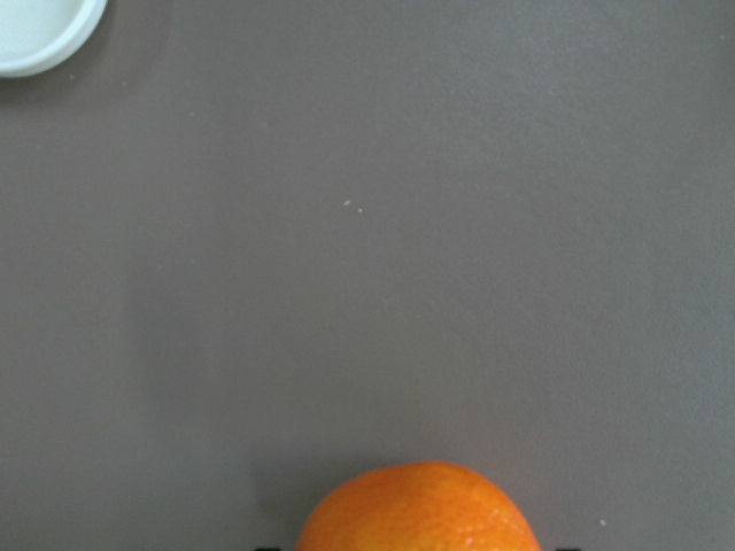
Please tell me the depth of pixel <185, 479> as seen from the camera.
About 7.0 in from the camera.

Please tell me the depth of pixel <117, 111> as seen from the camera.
About 7.2 in from the camera.

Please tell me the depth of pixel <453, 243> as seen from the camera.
About 6.7 in from the camera.

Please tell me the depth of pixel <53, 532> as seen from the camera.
About 7.2 in from the camera.

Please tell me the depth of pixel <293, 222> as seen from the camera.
About 6.9 in from the camera.

